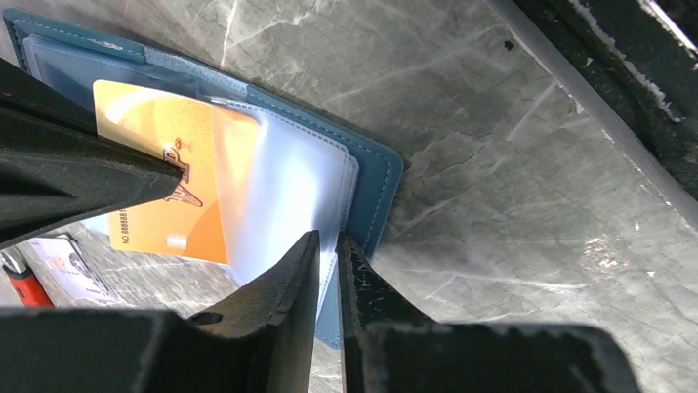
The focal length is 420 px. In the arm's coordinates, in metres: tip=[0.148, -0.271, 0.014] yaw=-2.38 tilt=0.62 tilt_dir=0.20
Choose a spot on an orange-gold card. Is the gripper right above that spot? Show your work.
Orange-gold card: at (182, 129)
Going straight down, the gripper lands at: (340, 231)
Error right in the picture ≈ -0.055 m
Error up in the picture ≈ 0.034 m
Picture right, in the arm's axes = (cos(yaw), sin(yaw)) = (cos(-2.38), sin(-2.38)) = (-0.724, -0.690)
Picture up, in the arm's axes = (-sin(yaw), cos(yaw)) = (0.690, -0.724)
Move = error right · picture right + error up · picture up = -0.055 · (-0.724, -0.690) + 0.034 · (0.690, -0.724) = (0.063, 0.013) m
New position = tip + move = (0.148, -0.271) + (0.063, 0.013) = (0.211, -0.258) m
Distance to move = √(0.063² + 0.013²) = 0.064 m
Lined up (within 0.02 m)? 0.064 ≥ 0.02, so no
